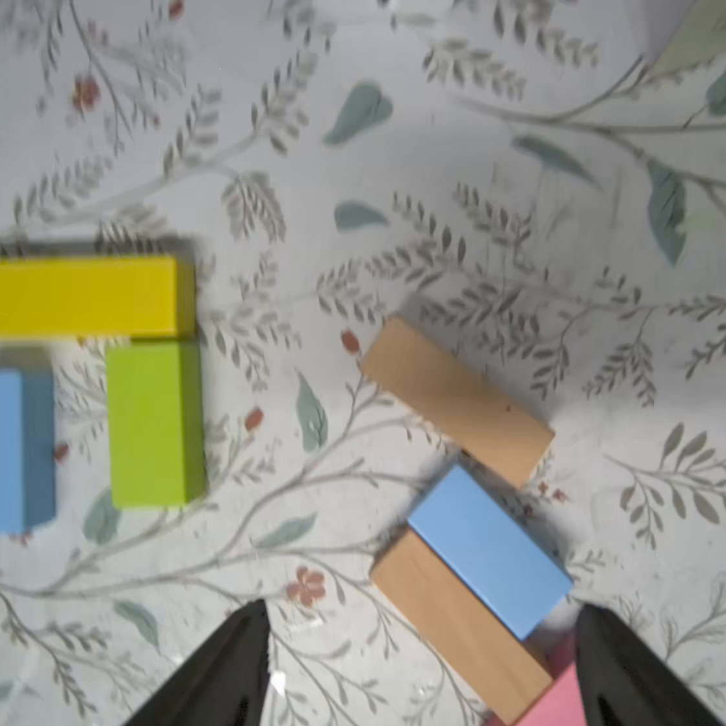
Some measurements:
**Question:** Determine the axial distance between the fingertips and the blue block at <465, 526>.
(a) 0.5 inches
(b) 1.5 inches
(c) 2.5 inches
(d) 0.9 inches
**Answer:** (c) 2.5 inches

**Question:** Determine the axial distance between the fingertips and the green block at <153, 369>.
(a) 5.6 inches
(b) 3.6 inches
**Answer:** (b) 3.6 inches

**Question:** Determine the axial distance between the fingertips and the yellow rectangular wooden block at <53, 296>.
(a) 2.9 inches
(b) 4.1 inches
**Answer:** (b) 4.1 inches

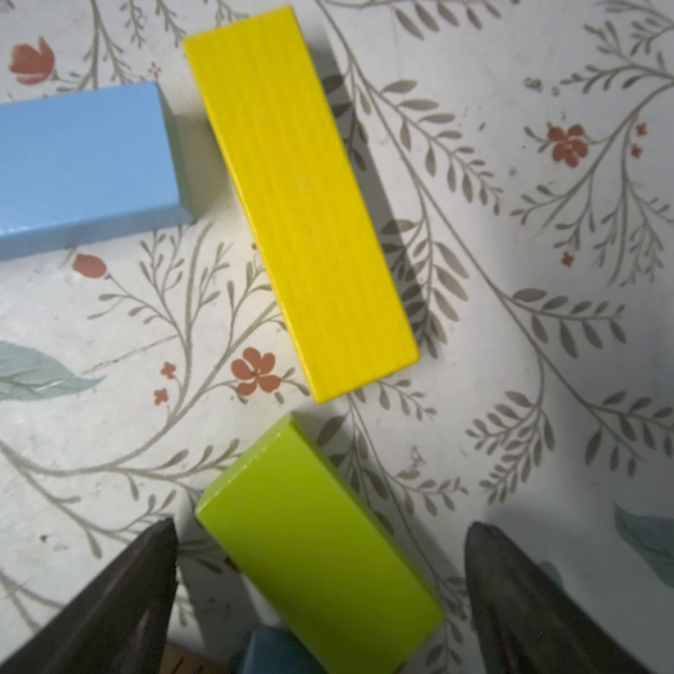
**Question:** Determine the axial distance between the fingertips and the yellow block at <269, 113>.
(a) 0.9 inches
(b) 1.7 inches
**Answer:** (b) 1.7 inches

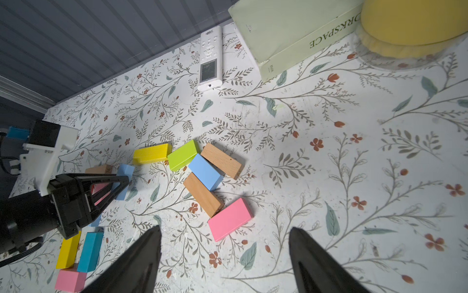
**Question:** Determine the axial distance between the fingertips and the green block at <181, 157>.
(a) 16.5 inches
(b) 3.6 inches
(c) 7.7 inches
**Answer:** (c) 7.7 inches

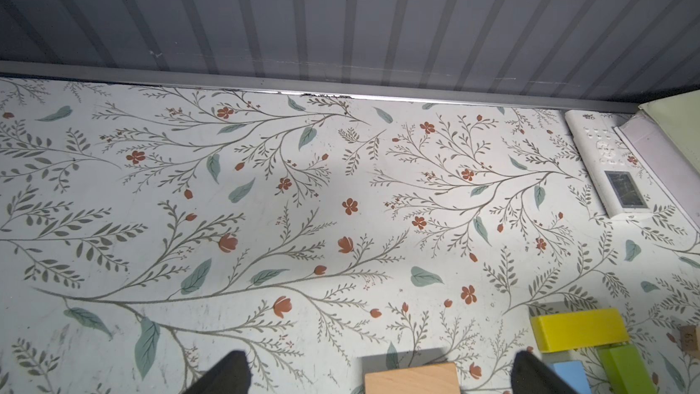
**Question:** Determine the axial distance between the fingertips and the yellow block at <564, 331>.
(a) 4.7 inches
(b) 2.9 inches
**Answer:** (a) 4.7 inches

